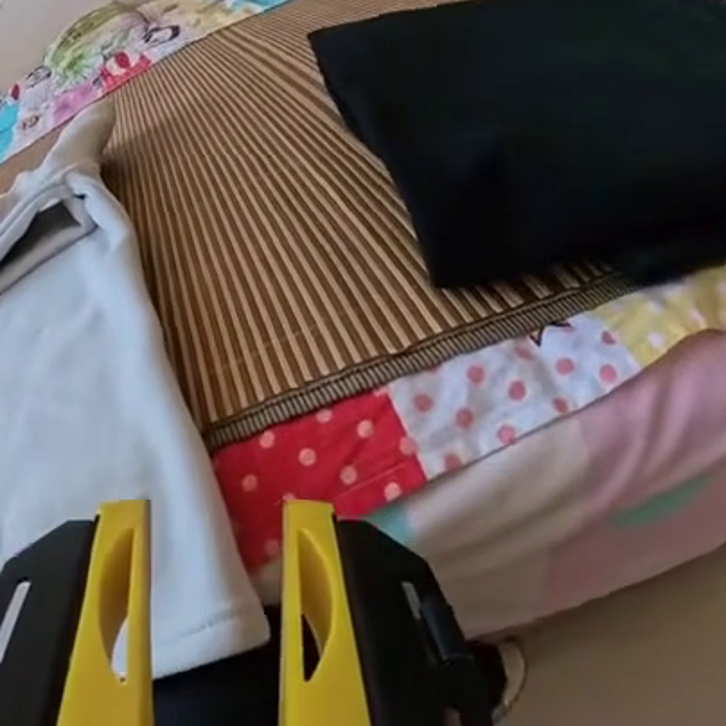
Please tell me the depth of pixel (250, 403) as seen from the camera. I need it in centimetres. No need to be exact.
Around 25cm.
Can you tell how far pixel (541, 284) is from the camera? I need it in centimetres. No need to be exact.
Around 27cm.
Estimate how far from the lens pixel (365, 252) is. I need it in centimetres. No need to be exact.
Around 32cm.
If I'm looking through this camera, how far away is pixel (42, 432)? I need it in centimetres. No need to be exact.
Around 28cm.
How far away does pixel (54, 721) sit from the point where this was shot? I need it in centimetres. No need to be exact.
Around 5cm.
Find the depth of pixel (324, 245). I need it in centimetres. No need to be exact.
Around 33cm.
